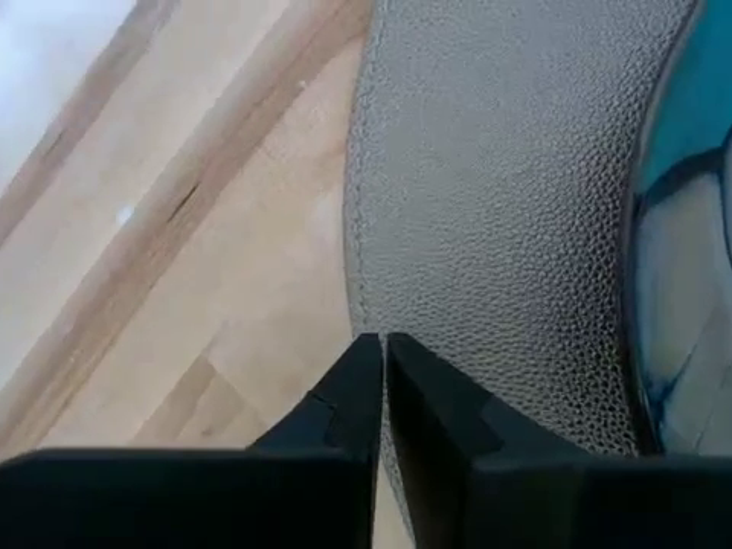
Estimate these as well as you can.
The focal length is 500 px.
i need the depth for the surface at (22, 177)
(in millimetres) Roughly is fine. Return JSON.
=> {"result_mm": 151}
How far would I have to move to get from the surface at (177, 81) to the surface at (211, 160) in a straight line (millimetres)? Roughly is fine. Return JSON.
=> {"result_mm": 28}
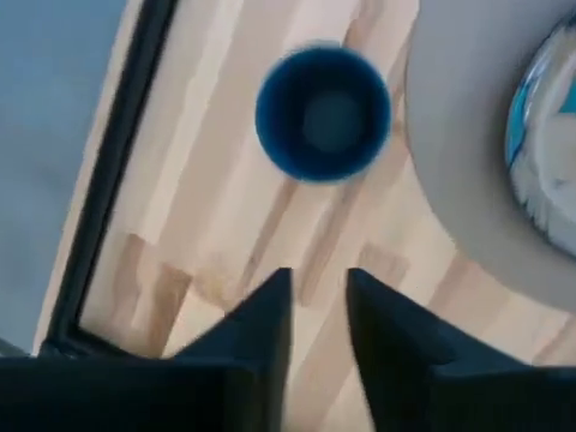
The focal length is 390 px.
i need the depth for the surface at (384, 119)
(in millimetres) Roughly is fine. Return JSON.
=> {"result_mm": 244}
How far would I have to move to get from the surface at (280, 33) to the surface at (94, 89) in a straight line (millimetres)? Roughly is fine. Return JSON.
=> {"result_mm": 1003}
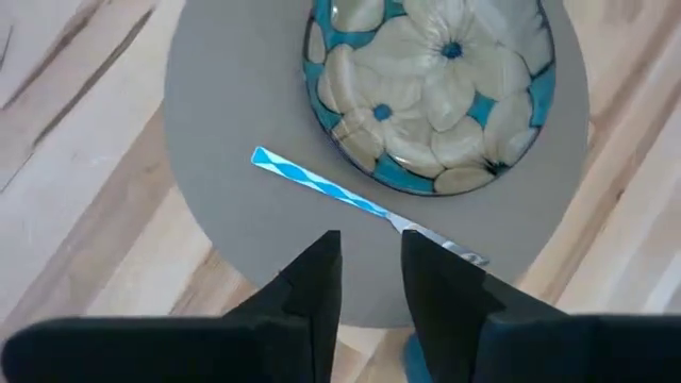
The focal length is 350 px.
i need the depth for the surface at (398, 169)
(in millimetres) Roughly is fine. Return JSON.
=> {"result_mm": 284}
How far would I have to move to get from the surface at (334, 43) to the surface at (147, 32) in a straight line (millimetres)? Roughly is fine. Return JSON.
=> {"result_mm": 147}
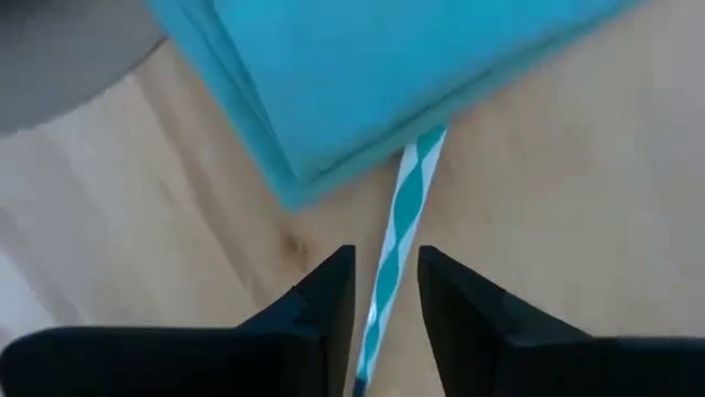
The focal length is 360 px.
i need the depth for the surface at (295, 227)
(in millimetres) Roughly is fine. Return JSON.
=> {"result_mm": 163}
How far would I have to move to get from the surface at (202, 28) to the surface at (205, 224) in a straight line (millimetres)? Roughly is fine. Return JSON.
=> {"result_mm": 84}
